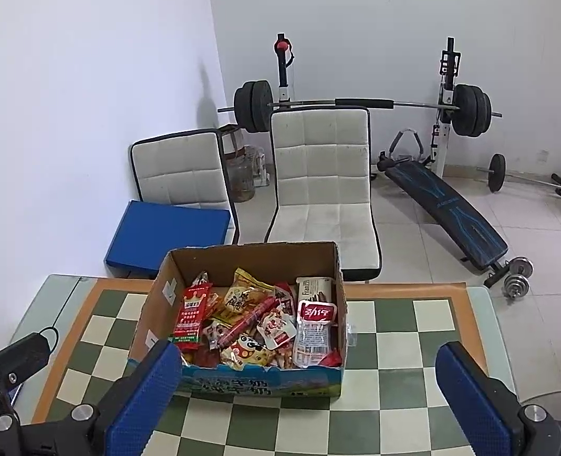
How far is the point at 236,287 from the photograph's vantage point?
58.2cm

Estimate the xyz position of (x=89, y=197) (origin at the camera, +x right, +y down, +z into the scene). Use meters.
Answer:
(-0.658, -0.113, 0.972)

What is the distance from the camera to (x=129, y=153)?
46.56 inches

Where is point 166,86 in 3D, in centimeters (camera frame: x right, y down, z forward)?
(-56.3, -69.2, 140.7)

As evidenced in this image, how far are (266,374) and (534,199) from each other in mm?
2451

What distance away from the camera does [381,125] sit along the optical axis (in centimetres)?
202.6

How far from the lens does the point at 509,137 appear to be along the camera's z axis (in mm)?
1907

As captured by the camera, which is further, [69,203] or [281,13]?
[281,13]

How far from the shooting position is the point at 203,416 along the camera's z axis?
0.448 metres

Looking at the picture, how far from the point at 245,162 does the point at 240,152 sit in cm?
8.5

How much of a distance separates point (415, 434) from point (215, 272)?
0.469 metres

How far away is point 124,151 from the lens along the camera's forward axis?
3.785 feet

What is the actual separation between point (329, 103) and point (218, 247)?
146.4cm

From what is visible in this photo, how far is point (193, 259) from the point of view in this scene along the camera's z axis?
0.622 meters

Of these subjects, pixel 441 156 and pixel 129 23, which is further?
pixel 441 156

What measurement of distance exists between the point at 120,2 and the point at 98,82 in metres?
0.370

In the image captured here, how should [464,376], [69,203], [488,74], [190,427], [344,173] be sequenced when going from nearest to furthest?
[464,376] < [190,427] < [69,203] < [344,173] < [488,74]

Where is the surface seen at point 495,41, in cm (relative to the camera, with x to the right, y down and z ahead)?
(137.6, -128.4, 153.4)

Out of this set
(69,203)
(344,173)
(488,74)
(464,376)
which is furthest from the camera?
(488,74)

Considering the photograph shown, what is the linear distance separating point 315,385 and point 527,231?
6.405 feet

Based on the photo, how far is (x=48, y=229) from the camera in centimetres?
78.3

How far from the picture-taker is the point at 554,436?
0.152 ft

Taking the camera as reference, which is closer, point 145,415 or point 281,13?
point 145,415
